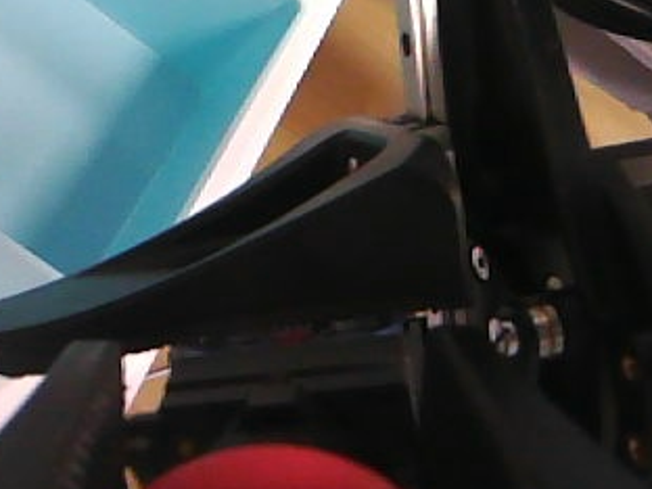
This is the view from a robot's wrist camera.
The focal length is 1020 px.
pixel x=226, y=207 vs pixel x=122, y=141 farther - pixel x=122, y=141
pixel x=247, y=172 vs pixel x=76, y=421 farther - pixel x=247, y=172
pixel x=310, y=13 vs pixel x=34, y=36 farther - pixel x=310, y=13
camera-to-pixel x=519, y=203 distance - 16.8 centimetres
